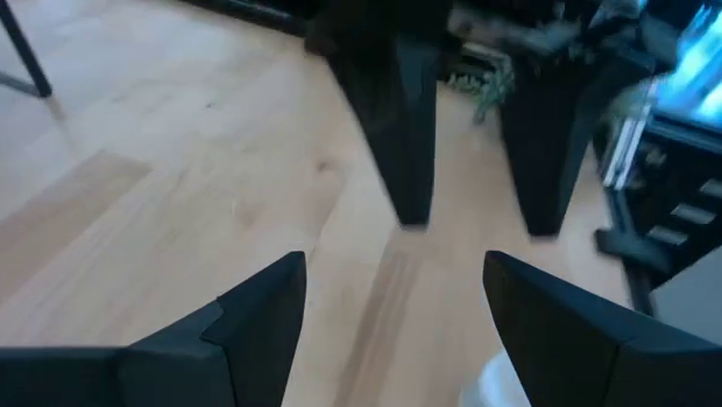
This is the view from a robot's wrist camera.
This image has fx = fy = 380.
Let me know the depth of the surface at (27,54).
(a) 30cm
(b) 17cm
a

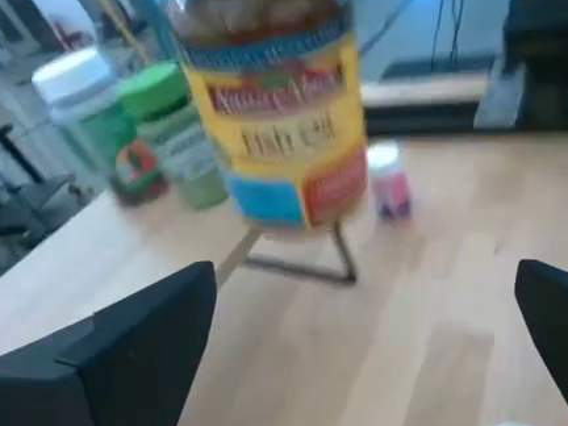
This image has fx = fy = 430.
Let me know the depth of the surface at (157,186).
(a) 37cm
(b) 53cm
a

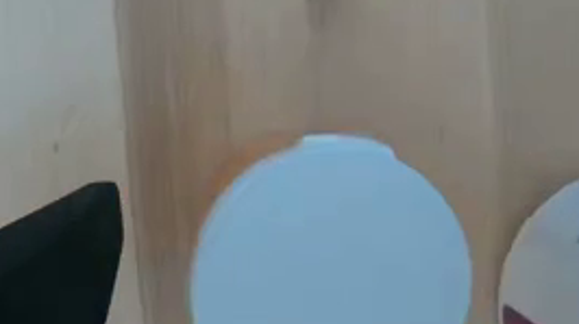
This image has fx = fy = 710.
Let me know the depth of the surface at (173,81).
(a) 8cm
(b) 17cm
b

